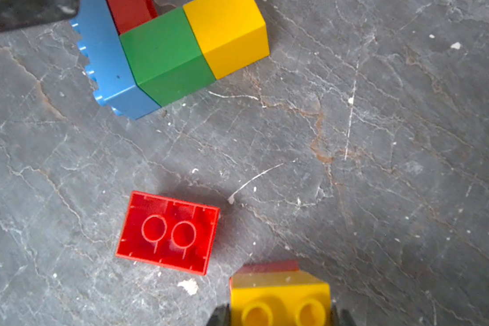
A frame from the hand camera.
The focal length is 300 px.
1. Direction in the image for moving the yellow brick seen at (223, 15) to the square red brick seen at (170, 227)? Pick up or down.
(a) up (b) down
b
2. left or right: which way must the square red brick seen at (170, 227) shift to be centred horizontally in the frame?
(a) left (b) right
b
